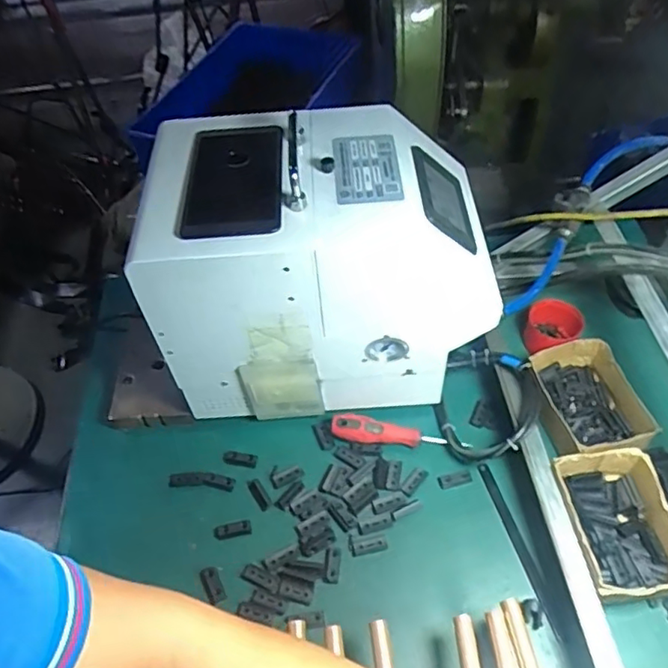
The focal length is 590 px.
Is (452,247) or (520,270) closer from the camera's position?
(452,247)

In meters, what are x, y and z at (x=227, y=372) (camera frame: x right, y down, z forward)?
(-0.117, 0.042, 0.649)

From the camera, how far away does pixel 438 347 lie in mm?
634

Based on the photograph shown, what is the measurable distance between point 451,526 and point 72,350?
67.73 inches

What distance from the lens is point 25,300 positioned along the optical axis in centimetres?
224.9

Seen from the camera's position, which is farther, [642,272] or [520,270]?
[520,270]

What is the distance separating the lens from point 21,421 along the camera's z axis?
1.858m

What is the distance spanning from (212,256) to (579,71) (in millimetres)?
1456

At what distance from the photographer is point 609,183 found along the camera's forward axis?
0.716 m

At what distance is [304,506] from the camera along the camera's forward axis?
661 mm

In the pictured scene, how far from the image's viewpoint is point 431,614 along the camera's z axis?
23.20 inches

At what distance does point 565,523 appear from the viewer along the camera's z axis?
59.0cm

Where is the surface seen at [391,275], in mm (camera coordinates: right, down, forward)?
(54, -55, 559)

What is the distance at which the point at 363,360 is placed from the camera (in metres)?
0.644

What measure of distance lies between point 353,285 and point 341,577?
303mm

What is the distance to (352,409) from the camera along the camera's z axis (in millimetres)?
725

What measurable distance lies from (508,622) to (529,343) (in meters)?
0.387

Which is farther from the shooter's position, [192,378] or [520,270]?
[520,270]

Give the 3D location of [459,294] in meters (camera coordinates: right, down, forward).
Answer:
(0.125, -0.039, 0.589)

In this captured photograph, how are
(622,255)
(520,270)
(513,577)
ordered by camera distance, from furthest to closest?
(520,270) → (622,255) → (513,577)

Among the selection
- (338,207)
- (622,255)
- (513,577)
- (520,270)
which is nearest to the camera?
(338,207)

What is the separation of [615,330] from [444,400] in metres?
0.301

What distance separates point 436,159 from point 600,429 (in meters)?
0.363
